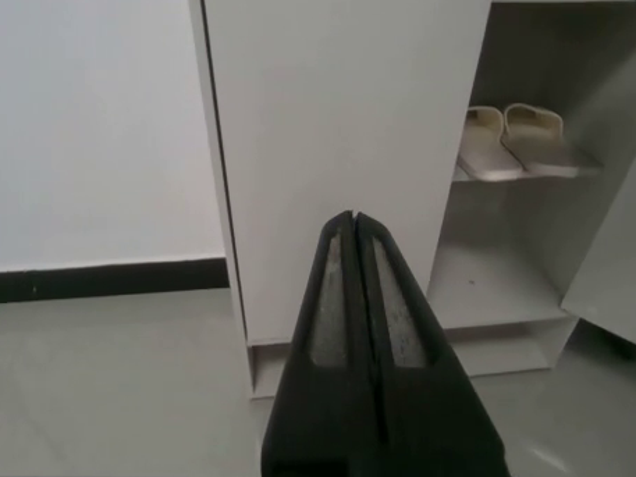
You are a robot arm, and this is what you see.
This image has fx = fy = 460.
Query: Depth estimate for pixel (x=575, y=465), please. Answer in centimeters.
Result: Around 64.5 centimeters.
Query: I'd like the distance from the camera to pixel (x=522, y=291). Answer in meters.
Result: Approximately 0.713 meters.
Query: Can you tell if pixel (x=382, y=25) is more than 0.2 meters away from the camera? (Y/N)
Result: Y.
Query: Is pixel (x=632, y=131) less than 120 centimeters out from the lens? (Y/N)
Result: Y.
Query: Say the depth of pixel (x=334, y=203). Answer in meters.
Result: Looks like 0.502 meters.
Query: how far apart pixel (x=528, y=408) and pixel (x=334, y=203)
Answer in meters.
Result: Somewhere around 0.484 meters.
